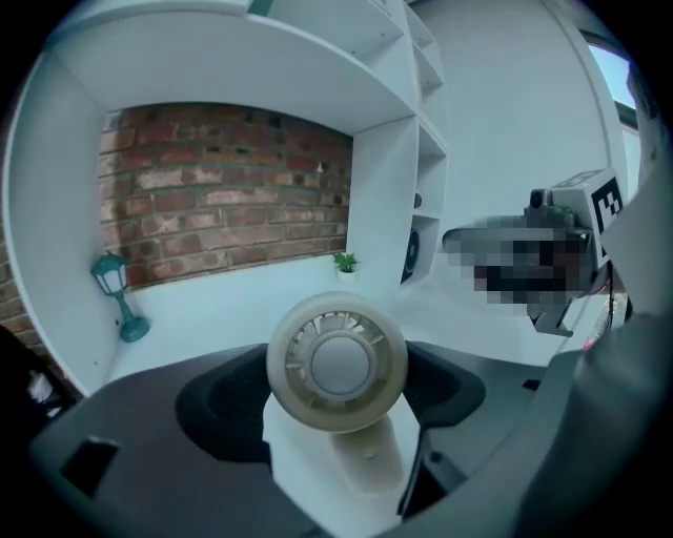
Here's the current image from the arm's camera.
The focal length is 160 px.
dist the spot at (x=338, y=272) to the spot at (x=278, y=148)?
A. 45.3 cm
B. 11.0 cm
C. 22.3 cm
A
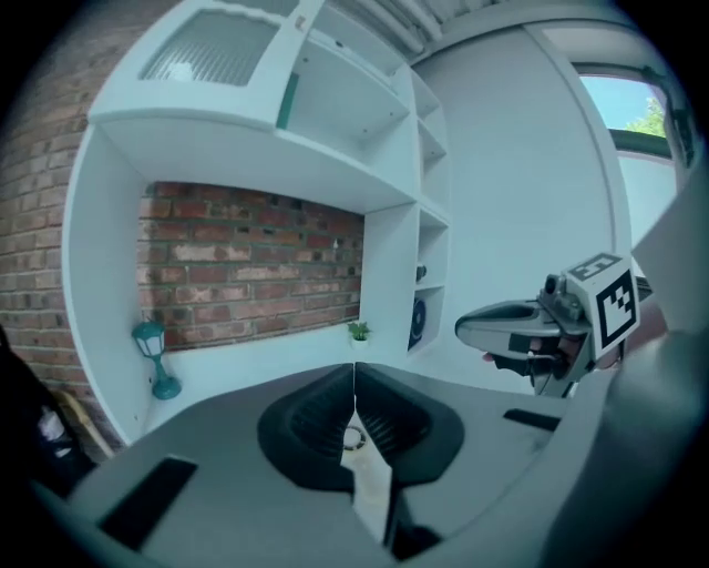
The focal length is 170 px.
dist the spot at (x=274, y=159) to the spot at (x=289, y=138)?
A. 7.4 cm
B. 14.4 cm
A
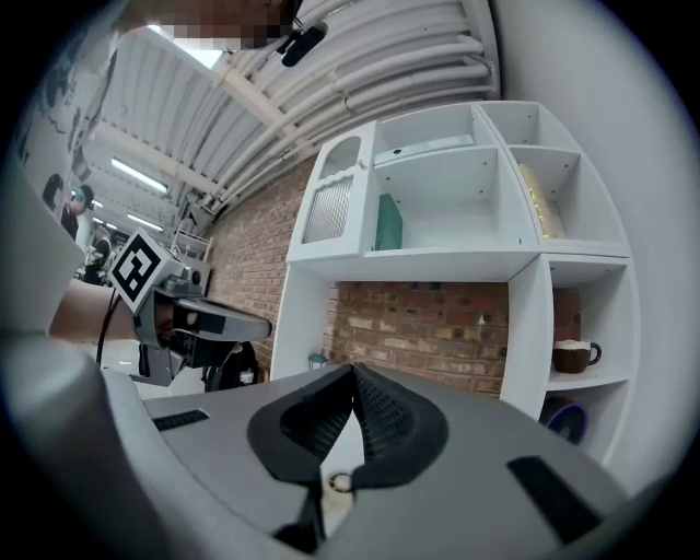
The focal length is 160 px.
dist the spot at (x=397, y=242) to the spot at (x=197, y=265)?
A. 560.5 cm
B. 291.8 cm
B
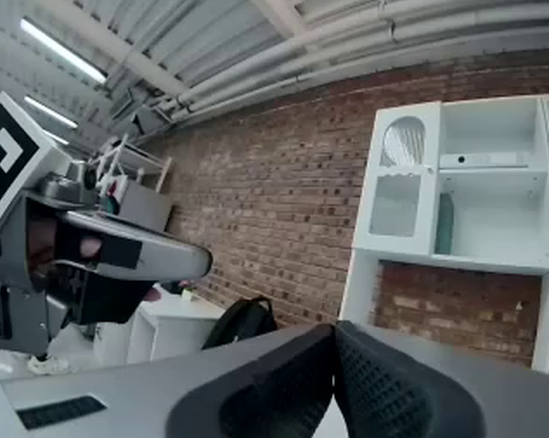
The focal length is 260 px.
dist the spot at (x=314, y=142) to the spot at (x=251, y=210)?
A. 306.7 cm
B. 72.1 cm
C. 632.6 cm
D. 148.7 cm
B
